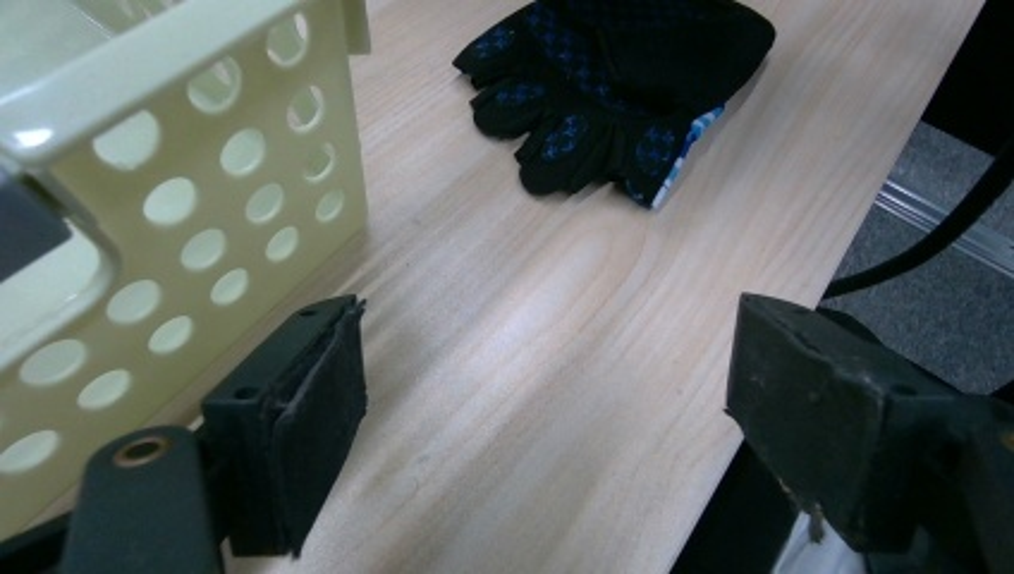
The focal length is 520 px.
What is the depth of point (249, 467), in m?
0.063
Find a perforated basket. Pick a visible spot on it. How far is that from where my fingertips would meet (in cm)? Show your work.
Where the fingertips would meet: at (551, 321), depth: about 11.4 cm
Perforated basket: at (178, 113), depth: about 7.6 cm
Ahead = object depth - fingertip depth = 7.6 - 11.4 = -3.8 cm
Right of the fingertips: about -5.8 cm
Down from the fingertips: about -3.3 cm
Distance = sqrt(ahead^2 + right^2 + down^2) = sqrt((-3.8)^2 + (-5.8)^2 + (-3.3)^2) = 7.7 cm
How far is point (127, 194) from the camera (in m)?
0.078
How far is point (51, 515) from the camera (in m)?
0.100
